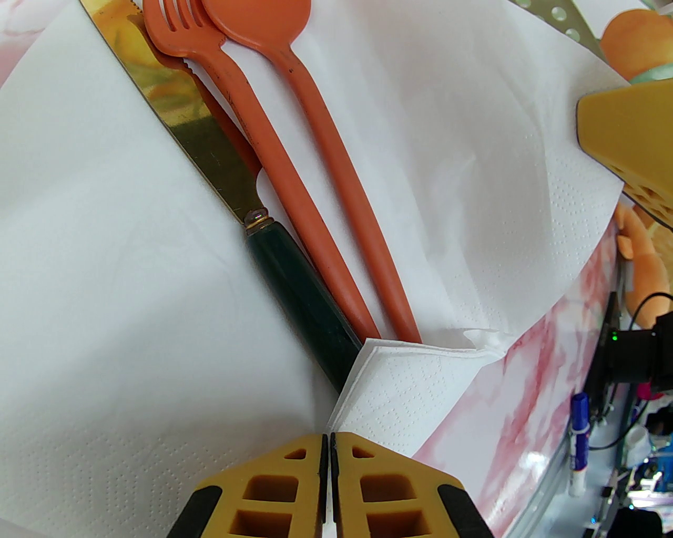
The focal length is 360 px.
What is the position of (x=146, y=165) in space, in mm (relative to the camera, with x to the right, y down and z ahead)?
(-44, -25, 74)

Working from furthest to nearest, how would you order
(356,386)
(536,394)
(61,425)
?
(536,394) > (356,386) > (61,425)

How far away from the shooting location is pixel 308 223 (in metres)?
0.093

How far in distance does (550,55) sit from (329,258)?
93mm

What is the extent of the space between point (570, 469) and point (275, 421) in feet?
1.027

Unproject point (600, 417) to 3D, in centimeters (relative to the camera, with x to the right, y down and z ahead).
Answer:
(28.6, 15.5, 25.7)

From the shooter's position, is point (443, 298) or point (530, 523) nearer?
point (443, 298)

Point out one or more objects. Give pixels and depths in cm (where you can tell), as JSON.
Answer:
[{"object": "paper napkin", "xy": [472, 158]}, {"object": "utensils", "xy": [292, 209], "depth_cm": 9.2}]

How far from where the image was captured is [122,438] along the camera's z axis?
65 mm

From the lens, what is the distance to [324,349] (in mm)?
91

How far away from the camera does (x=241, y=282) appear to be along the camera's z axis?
0.086m

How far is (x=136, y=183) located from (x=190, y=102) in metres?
0.026

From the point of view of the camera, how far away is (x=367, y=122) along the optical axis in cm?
11.3

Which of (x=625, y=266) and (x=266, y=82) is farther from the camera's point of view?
(x=625, y=266)

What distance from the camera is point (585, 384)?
257 millimetres

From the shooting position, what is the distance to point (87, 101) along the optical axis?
6.5 cm

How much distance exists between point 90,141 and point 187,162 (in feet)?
0.089

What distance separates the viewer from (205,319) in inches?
3.16
